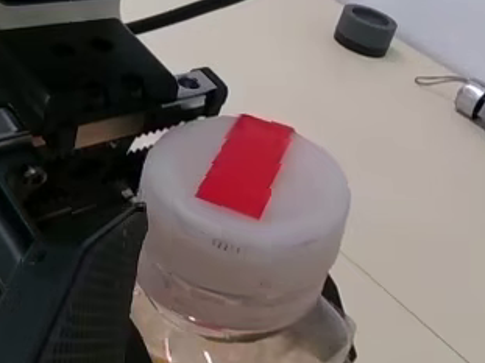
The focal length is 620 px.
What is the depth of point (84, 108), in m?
0.142
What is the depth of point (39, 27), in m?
0.157
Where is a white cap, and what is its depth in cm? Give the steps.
Location: (217, 265)
Edge pixels: (145, 203), (339, 250)
Apparent size = √((339 - 145)² + (250 - 203)²) = 200 px
Physical size ≈ 3.9 cm
Distance from the camera = focal length · physical size / apparent size = 620 · 3.9 / 200 = 12.1 cm
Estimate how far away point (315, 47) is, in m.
0.645
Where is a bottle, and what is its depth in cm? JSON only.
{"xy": [248, 201], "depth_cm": 11.8}
